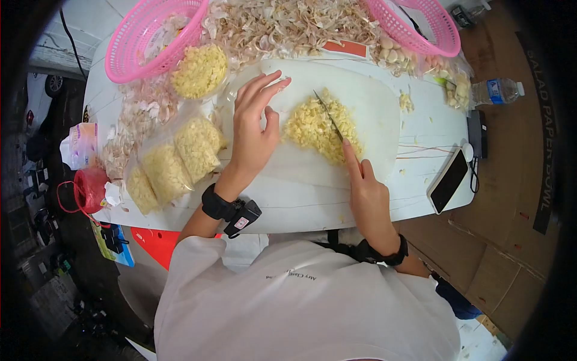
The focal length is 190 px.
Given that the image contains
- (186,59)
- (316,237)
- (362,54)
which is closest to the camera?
(186,59)

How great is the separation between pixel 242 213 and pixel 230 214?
0.94 inches

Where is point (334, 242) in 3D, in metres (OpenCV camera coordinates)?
(0.106, 0.129, 0.360)

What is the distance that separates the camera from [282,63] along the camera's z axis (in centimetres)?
27.4

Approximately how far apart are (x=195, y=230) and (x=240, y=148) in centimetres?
16.2

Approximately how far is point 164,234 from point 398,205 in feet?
2.450

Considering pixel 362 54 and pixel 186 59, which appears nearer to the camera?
pixel 186 59

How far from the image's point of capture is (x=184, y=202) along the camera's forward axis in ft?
1.039

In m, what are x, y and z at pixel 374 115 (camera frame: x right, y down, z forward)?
(0.164, -0.118, 0.292)

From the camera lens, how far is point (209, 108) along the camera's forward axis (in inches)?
11.40

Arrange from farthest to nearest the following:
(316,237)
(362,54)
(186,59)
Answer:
(316,237) > (362,54) > (186,59)

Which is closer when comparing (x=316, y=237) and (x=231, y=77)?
(x=231, y=77)

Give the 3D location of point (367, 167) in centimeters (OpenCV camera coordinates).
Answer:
(12.8, -2.0, 26.0)

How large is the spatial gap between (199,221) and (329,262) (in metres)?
0.218

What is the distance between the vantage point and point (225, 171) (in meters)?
0.266

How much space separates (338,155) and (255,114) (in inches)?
6.08

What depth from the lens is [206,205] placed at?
0.256 metres

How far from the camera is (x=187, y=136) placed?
0.257m

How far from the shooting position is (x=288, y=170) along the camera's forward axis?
306 mm

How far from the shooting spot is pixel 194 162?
0.874ft

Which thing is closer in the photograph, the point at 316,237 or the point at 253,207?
the point at 253,207

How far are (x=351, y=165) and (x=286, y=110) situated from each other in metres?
0.137

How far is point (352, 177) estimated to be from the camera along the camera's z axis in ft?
0.830
